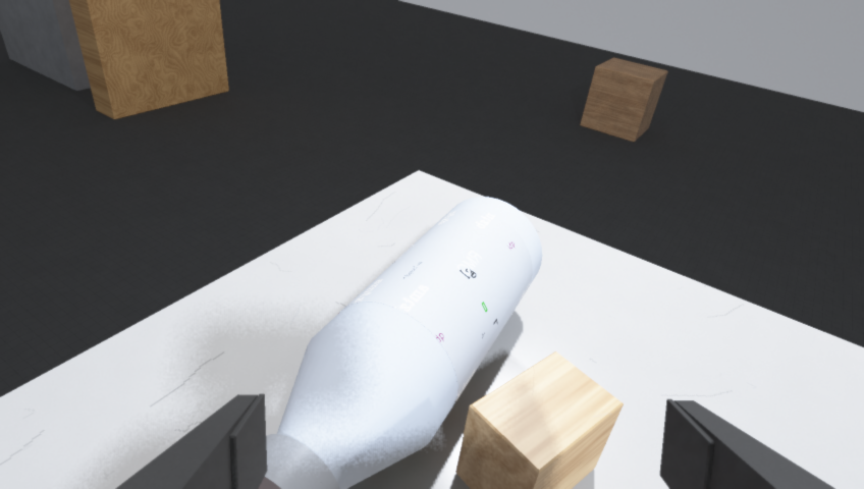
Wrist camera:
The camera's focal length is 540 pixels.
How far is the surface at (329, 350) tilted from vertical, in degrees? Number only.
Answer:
55
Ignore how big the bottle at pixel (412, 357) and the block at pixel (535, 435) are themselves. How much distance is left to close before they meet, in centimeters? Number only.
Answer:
0.8
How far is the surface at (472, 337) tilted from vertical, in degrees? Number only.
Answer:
29
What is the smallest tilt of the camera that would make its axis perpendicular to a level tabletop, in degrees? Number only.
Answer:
57
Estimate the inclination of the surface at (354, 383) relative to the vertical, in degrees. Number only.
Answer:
64
